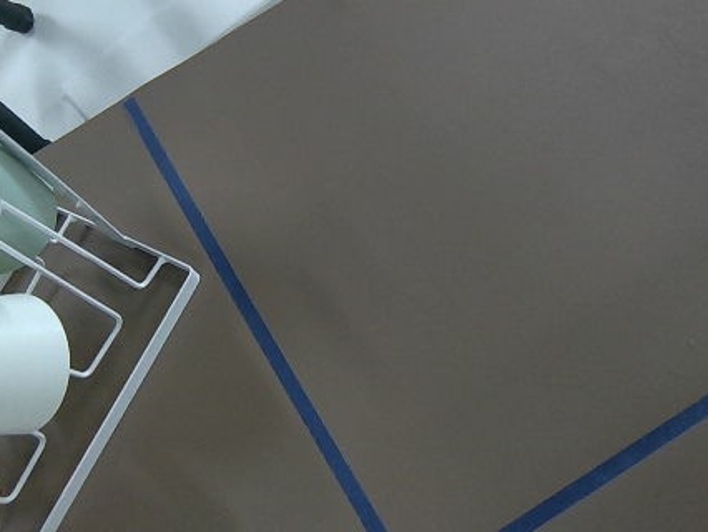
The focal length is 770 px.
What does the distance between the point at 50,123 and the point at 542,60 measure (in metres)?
0.437

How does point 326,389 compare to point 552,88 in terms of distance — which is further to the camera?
point 552,88

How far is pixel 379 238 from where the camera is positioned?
491mm

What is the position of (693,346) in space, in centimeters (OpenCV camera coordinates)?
(19.2, 4.6, 43.2)

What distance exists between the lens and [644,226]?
1.517 ft

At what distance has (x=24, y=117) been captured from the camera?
71.0 centimetres

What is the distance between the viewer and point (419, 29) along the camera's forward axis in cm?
54.4

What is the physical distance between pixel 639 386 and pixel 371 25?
0.305 m

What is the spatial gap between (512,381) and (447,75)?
214mm

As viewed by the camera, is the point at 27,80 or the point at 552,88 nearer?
the point at 552,88

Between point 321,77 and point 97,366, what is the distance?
246 millimetres

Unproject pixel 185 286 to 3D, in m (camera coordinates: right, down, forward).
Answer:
(-0.108, 0.013, 0.496)

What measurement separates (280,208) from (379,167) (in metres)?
0.071

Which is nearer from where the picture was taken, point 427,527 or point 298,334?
point 427,527

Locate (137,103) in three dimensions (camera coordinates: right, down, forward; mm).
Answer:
(-156, -116, 563)

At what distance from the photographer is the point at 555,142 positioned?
493 millimetres

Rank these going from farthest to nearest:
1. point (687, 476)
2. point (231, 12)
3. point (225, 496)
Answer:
point (231, 12) > point (225, 496) > point (687, 476)

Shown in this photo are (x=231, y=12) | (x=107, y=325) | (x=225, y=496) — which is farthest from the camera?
(x=231, y=12)

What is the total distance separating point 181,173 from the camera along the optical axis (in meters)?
0.536

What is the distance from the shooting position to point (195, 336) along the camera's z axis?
0.489m

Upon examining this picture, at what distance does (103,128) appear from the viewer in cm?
56.1

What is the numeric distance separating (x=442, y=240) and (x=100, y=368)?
23.1 centimetres

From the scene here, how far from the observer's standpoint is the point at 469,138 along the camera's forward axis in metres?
0.506
